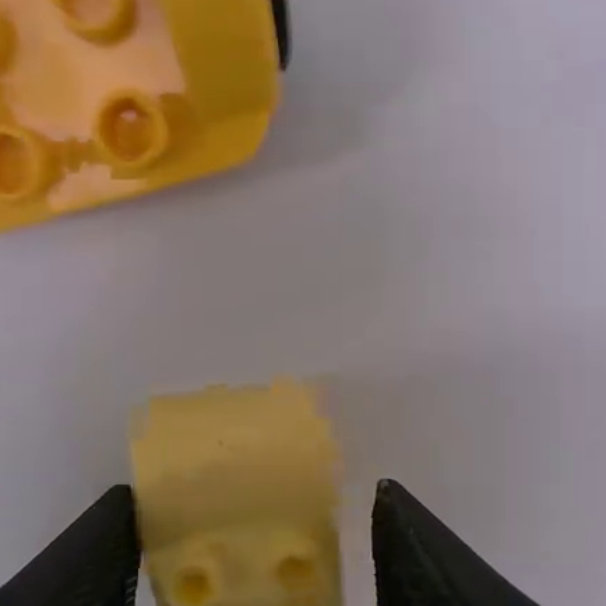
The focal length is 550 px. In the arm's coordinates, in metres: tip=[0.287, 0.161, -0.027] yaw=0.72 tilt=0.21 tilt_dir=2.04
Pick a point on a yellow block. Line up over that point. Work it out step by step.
Yellow block: pixel (239, 475)
Spot straight below the gripper: (255, 513)
Error right in the image ≈ -0.003 m
Error up in the image ≈ 0.013 m
Image right, in the arm's axes = (cos(yaw), sin(yaw)) = (cos(0.72), sin(0.72)) = (0.752, 0.659)
Image up, in the arm's axes = (-sin(yaw), cos(yaw)) = (-0.659, 0.752)
Move = error right × image right + error up × image up = -0.003 × (0.752, 0.659) + 0.013 × (-0.659, 0.752) = (-0.011, 0.008) m
New position = tip + move = (0.287, 0.161) + (-0.011, 0.008) = (0.276, 0.169) m
Length of the move = √((-0.011)² + 0.008²) = 0.014 m
Lined up before the move (within 0.02 m)? 0.014 < 0.02, so yes
